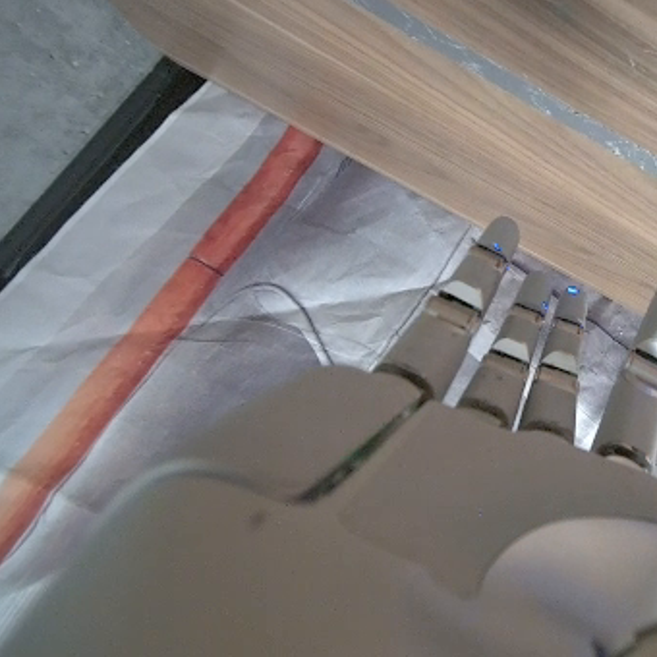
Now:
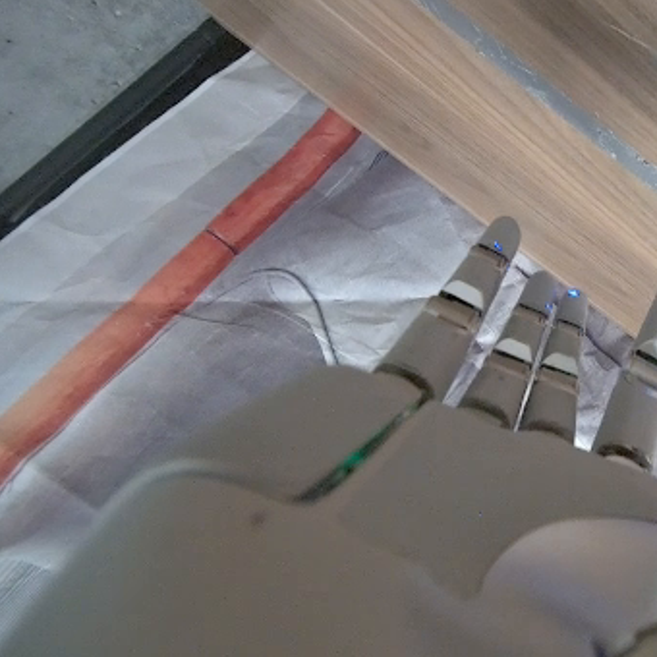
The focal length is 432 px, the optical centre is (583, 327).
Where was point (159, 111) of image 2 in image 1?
[128, 152]
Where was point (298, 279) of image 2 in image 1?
[283, 290]
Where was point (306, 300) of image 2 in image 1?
[293, 309]
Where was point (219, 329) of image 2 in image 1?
[215, 347]
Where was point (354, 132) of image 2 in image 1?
[316, 144]
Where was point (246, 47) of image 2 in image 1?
[201, 79]
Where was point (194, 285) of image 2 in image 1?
[186, 309]
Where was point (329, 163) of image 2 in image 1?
[297, 177]
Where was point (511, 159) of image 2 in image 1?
[461, 138]
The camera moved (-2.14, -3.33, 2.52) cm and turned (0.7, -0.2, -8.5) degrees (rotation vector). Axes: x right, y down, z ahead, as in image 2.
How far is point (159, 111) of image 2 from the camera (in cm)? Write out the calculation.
Match in image 1: (128, 152)
Lens distortion: small, but non-square pixels can throw off triangulation
Estimated depth ~ 43.6 cm
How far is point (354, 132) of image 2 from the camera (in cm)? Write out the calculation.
Match in image 1: (316, 144)
Lens distortion: small, but non-square pixels can throw off triangulation
Estimated depth ~ 47.8 cm
